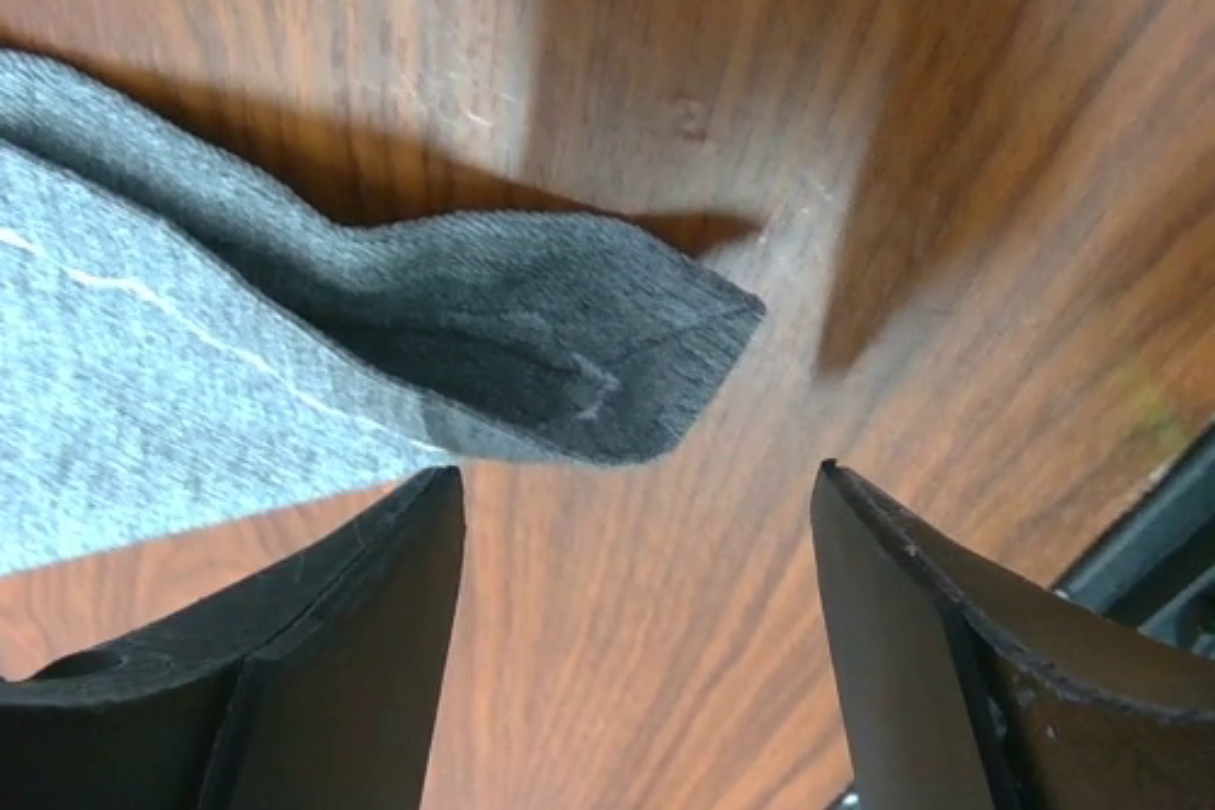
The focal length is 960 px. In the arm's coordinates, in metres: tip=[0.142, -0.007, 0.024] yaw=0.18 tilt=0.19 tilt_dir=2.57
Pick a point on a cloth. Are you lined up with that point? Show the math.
Cloth: at (117, 345)
Spot straight below the gripper: (653, 399)
Gap right in the image ≈ -0.092 m
Gap up in the image ≈ 0.008 m
Image right, in the arm's axes = (cos(yaw), sin(yaw)) = (cos(0.18), sin(0.18)) = (0.984, 0.179)
Image up, in the arm's axes = (-sin(yaw), cos(yaw)) = (-0.179, 0.984)
Move = gap right * image right + gap up * image up = -0.092 * (0.984, 0.179) + 0.008 * (-0.179, 0.984) = (-0.092, -0.009) m
Goal = tip + move = (0.142, -0.007) + (-0.092, -0.009) = (0.050, -0.016) m
Length of the move = sqrt((-0.092)^2 + (-0.009)^2) = 0.092 m
Lined up (within 0.02 m)? 0.092 >= 0.02, so no
